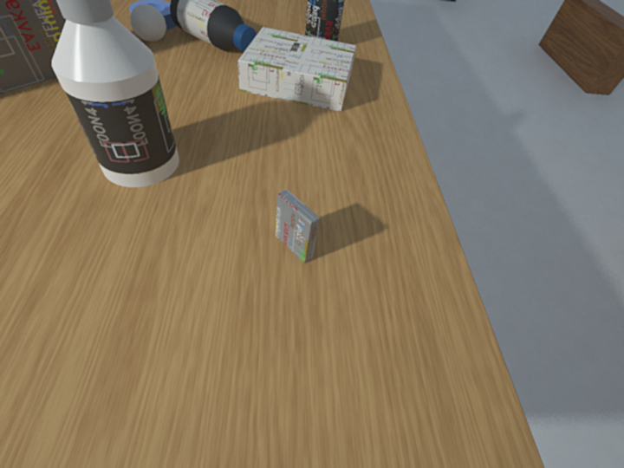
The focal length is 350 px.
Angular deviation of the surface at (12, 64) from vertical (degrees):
0°
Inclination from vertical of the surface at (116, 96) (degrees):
1°
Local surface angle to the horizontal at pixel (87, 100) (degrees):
89°
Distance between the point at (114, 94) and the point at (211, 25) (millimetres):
262 mm
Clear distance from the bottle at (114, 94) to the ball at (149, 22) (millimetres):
201 mm
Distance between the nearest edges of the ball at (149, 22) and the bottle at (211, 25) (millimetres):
14 mm
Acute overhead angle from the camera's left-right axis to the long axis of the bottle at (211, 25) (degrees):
38°
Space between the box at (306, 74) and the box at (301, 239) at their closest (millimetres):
196 mm
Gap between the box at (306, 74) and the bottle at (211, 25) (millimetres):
5 mm
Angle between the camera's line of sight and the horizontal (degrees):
51°
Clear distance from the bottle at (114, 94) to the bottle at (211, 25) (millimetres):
186 mm
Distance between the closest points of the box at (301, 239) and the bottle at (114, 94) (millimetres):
118 mm
